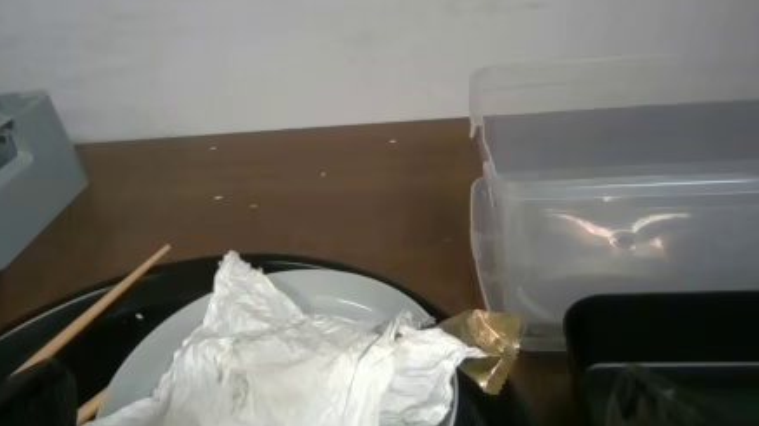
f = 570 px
### To push the gold-brown wrapper at (488, 331) away from the chopstick at (122, 287), which side of the gold-brown wrapper at (488, 331) does my hand go on, right or left, from the camera's view?
Left

### If the gold-brown wrapper at (488, 331) tows the chopstick at (122, 287) behind it, which way is the pair heading in the image, right or left?
Right

